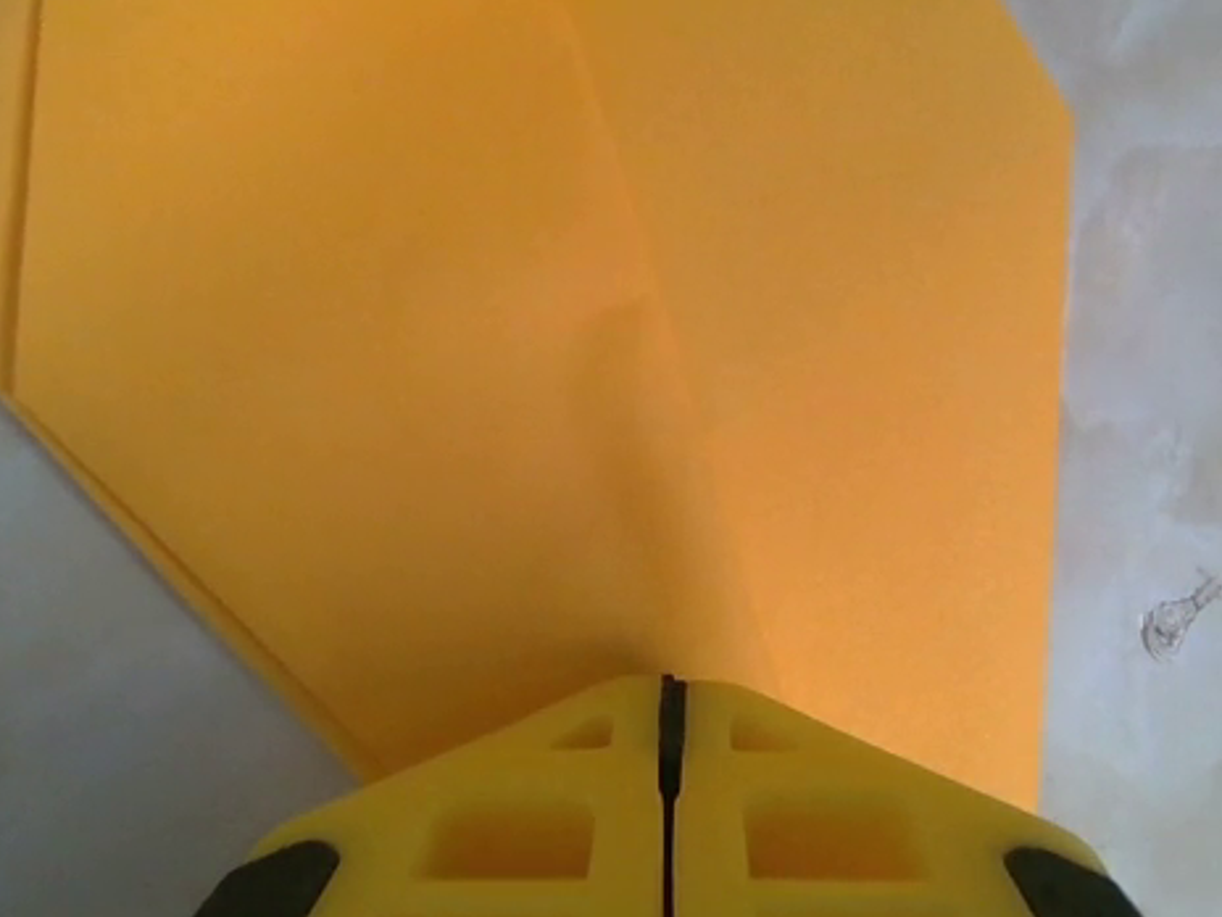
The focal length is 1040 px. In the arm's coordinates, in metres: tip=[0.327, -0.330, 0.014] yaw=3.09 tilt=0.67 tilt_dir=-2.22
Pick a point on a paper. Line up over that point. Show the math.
Paper: at (630, 249)
Where the gripper would land: (657, 732)
Offset right in the image ≈ -0.003 m
Offset up in the image ≈ 0.045 m
Image right, in the arm's axes = (cos(yaw), sin(yaw)) = (cos(3.09), sin(3.09)) = (-0.999, 0.052)
Image up, in the arm's axes = (-sin(yaw), cos(yaw)) = (-0.052, -0.999)
Move = offset right · image right + offset up · image up = -0.003 · (-0.999, 0.052) + 0.045 · (-0.052, -0.999) = (0.001, -0.045) m
New position = tip + move = (0.327, -0.330) + (0.001, -0.045) = (0.328, -0.375) m
Distance to move = √(0.001² + (-0.045)²) = 0.045 m
Already lined up (within 0.02 m)? 0.045 ≥ 0.02, so no
